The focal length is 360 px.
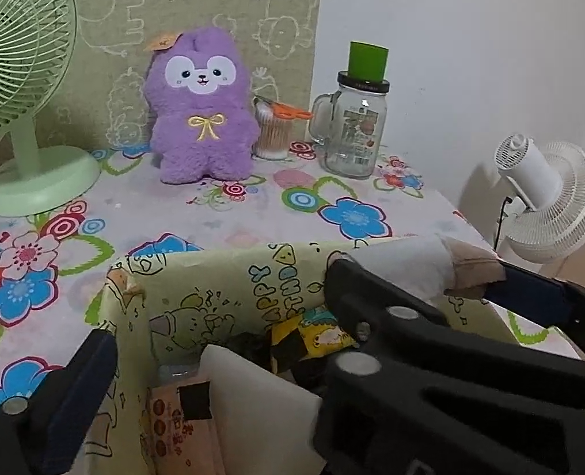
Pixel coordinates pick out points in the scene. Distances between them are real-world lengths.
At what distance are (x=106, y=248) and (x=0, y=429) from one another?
28.2 cm

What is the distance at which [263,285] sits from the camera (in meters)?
0.188

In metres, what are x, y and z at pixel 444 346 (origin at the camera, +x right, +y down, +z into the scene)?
(0.032, 0.022, 0.067)

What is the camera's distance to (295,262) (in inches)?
7.43

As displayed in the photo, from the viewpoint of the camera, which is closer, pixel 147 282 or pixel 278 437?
pixel 278 437

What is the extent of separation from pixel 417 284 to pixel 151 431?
0.140 meters

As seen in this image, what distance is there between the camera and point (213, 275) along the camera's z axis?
0.174m

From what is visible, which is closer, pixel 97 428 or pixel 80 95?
pixel 97 428

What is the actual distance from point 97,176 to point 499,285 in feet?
1.473

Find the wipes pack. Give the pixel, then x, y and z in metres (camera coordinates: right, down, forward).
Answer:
(189,464), at (-0.042, 0.101, 0.129)

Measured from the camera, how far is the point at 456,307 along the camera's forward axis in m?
0.189

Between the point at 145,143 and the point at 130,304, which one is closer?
the point at 130,304

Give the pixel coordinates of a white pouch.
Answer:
(261,436)

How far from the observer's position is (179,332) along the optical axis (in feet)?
0.625

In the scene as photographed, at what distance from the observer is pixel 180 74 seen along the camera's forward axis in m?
0.390

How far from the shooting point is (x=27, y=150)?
0.338 metres

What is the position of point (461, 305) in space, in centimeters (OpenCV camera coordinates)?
(9.9, 3.8, 18.7)

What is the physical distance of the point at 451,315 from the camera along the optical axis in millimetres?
192

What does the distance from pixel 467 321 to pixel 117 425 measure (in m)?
0.181
